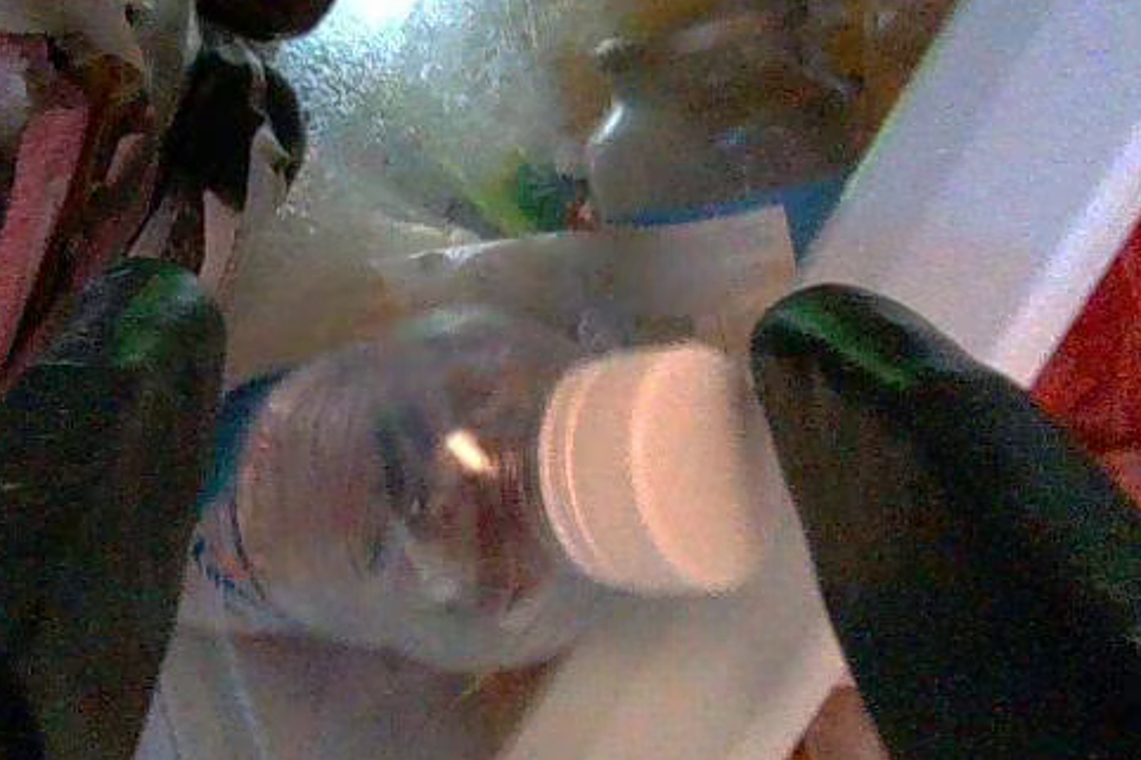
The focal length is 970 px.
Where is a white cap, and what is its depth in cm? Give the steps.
Pixel: (656, 460)
Edges: (642, 352), (674, 594)
Size in the image = √((674 − 642)² + (594 − 352)²) = 244 px
Physical size ≈ 2.6 cm
Depth = focal length × physical size ÷ size in the image = 970 × 2.6 ÷ 244 = 10.3 cm
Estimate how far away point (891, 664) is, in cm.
7.9
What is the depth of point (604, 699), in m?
0.119
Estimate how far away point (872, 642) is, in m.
0.082
